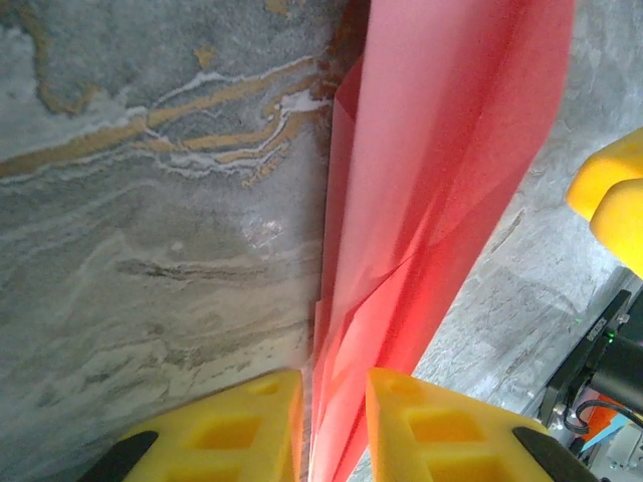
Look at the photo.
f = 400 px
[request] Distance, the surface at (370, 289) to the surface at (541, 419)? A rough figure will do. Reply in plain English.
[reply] Looks like 37 cm.
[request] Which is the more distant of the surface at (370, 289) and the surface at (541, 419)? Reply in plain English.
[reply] Farther: the surface at (541, 419)
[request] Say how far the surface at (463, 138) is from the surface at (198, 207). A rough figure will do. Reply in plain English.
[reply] Roughly 7 cm.
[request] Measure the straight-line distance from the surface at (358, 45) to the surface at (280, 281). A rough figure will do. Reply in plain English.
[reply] Somewhere around 5 cm.
